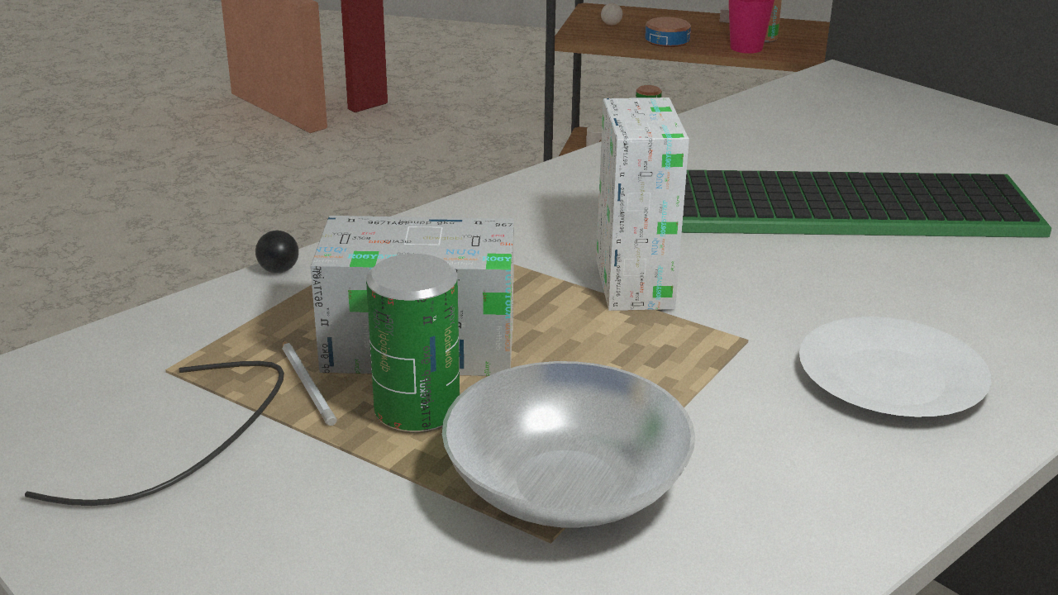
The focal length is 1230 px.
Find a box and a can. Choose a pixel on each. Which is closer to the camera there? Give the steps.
Box: pixel (640, 202), depth ≈ 104.2 cm
Can: pixel (413, 340), depth ≈ 88.4 cm
Depths: 88.4 < 104.2
Closer to the camera: can
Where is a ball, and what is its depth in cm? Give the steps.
Pixel: (277, 251)
Opposite edges: (255, 252), (298, 252)
Span in pixels = 298 − 255 = 43 px
Actual span ≈ 3.9 cm
Distance from the camera = focal length × actual span / span in pixels = 1230 × 3.9 / 43 = 111.6 cm
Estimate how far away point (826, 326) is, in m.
1.047
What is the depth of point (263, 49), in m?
3.467
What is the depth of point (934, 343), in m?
1.033
